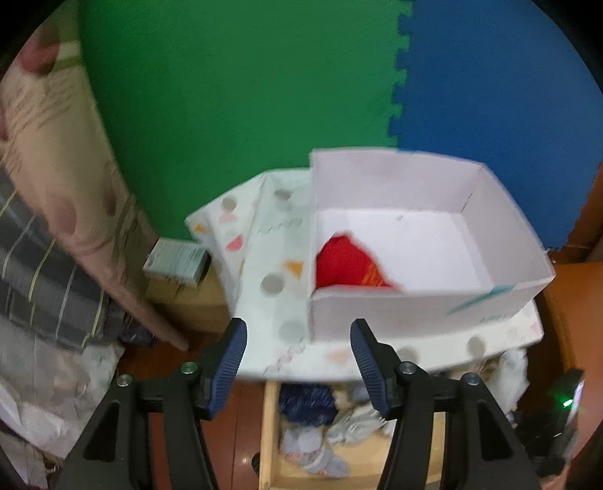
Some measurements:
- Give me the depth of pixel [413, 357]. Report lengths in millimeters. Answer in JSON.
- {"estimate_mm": 229}
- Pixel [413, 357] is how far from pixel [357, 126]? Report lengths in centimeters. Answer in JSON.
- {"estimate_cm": 41.5}
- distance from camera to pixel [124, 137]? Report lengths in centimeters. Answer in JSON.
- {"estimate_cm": 38.8}
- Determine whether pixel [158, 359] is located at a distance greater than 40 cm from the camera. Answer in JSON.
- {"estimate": true}
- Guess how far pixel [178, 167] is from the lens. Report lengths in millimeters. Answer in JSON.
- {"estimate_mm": 472}
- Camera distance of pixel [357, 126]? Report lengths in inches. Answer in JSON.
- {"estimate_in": 15.6}
